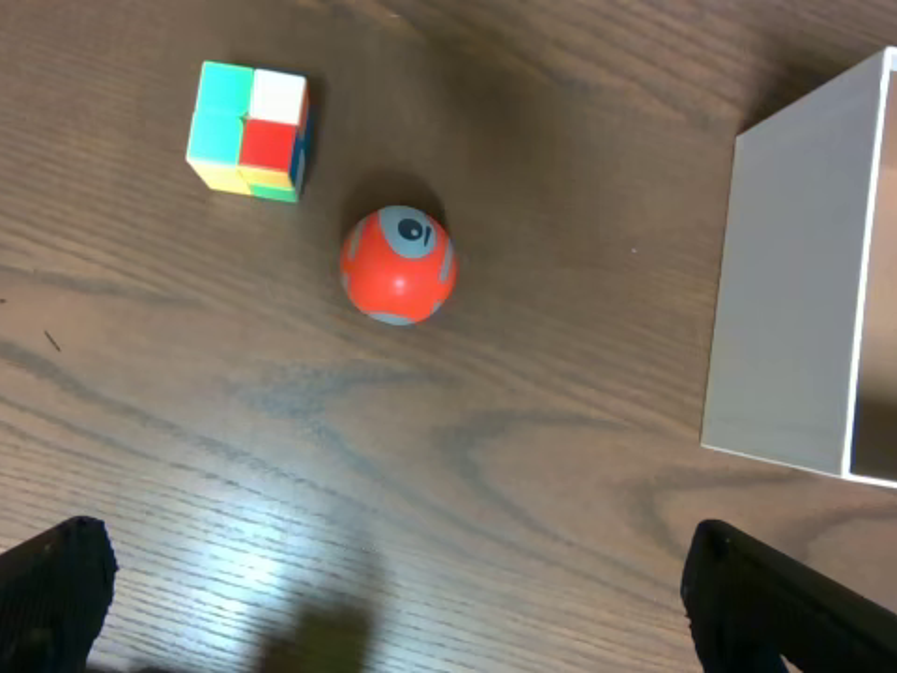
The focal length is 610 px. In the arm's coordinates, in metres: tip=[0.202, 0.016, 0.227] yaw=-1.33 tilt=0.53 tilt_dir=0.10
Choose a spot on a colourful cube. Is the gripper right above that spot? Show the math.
Colourful cube: pixel (255, 124)
Spot straight below the gripper: (350, 429)
Offset right in the image ~ -0.048 m
Offset up in the image ~ 0.148 m
Image right, in the arm's axes = (cos(yaw), sin(yaw)) = (cos(-1.33), sin(-1.33)) = (0.238, -0.971)
Image up, in the arm's axes = (-sin(yaw), cos(yaw)) = (0.971, 0.238)
Move = offset right * image right + offset up * image up = -0.048 * (0.238, -0.971) + 0.148 * (0.971, 0.238) = (0.132, 0.082) m
Target = tip + move = (0.202, 0.016) + (0.132, 0.082) = (0.334, 0.098) m
Length of the move = sqrt(0.132**2 + 0.082**2) = 0.155 m
Lined up (within 0.02 m)? 0.155 >= 0.02, so no
